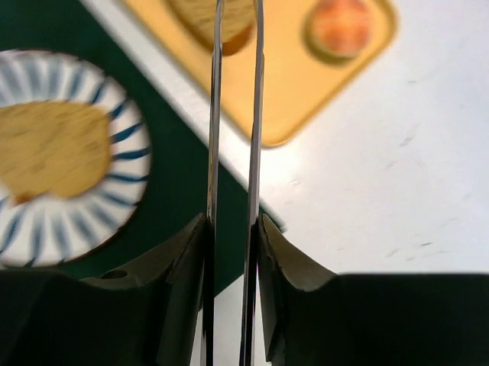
Operator: How far must the jaws travel forward to reach the level of the striped plate @ (50, 230) in centimeters? Round it. Spell it out.
Robot: Seven centimetres.
Operator: Left/right offset of the striped plate @ (50, 230) with respect to the end effector in centimeters? Round it. Spell it out.
Robot: Eighteen centimetres left.
